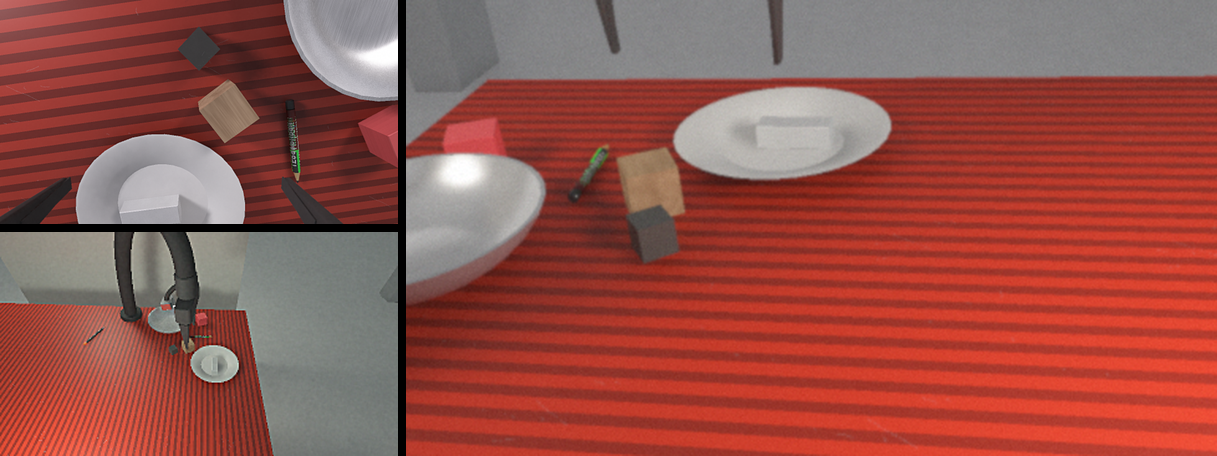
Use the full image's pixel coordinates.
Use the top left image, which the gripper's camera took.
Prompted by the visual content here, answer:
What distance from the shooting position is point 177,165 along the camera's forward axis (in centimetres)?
22.2

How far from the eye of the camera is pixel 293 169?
226 millimetres

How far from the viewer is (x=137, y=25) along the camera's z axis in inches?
7.56

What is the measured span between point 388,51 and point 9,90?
33.5 centimetres

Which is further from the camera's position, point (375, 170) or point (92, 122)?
point (375, 170)

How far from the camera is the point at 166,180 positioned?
226 mm

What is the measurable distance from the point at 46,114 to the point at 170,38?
0.438 ft

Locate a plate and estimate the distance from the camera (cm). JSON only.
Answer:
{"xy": [161, 177], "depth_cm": 22.5}

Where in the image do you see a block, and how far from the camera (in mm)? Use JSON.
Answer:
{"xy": [227, 110], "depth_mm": 178}

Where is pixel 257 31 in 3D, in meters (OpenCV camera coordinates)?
(0.051, -0.069, 0.197)

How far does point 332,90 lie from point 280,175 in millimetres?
97

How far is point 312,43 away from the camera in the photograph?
186 mm

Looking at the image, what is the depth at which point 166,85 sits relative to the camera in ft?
0.676

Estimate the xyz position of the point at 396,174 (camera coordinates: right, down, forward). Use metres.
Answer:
(0.206, 0.065, 0.237)

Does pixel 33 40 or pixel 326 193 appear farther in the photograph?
pixel 326 193

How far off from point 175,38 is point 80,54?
0.274ft

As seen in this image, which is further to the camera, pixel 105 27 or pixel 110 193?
pixel 110 193

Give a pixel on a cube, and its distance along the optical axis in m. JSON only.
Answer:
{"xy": [382, 134], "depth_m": 0.192}

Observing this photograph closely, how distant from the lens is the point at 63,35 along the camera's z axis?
0.192 meters

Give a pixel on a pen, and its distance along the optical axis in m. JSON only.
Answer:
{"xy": [293, 138], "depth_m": 0.215}

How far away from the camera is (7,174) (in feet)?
0.732
